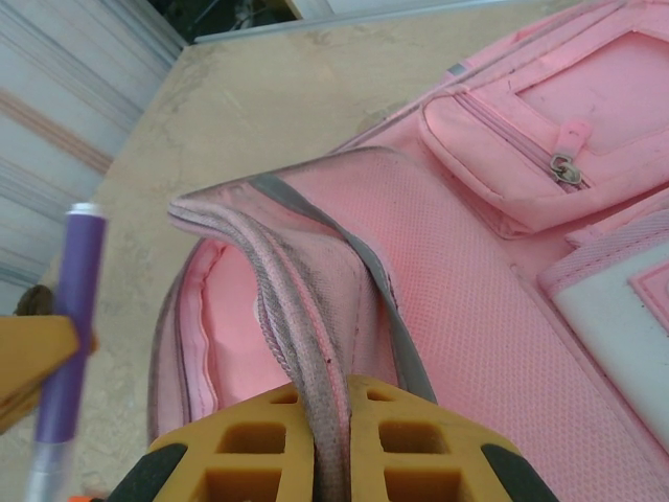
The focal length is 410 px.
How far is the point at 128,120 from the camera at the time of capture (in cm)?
69.2

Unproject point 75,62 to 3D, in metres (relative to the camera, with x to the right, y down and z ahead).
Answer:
(-0.398, -0.286, 0.617)

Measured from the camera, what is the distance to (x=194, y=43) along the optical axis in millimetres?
691

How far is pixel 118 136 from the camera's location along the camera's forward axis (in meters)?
0.687

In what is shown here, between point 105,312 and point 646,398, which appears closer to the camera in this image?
point 646,398

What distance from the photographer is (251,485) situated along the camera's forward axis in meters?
0.061

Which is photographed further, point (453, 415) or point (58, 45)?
point (58, 45)

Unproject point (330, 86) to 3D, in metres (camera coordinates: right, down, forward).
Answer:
(-0.006, -0.181, 0.450)

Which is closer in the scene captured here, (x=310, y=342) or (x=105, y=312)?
(x=310, y=342)

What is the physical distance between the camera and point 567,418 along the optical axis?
140mm

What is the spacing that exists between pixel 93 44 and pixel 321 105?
1.434ft

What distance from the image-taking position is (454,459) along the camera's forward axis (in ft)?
0.197

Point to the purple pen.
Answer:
[79, 272]

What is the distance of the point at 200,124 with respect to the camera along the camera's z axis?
56.0cm

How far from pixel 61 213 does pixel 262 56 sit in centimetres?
40.7

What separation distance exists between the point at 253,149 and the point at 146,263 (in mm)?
191

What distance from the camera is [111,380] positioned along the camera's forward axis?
0.441 m
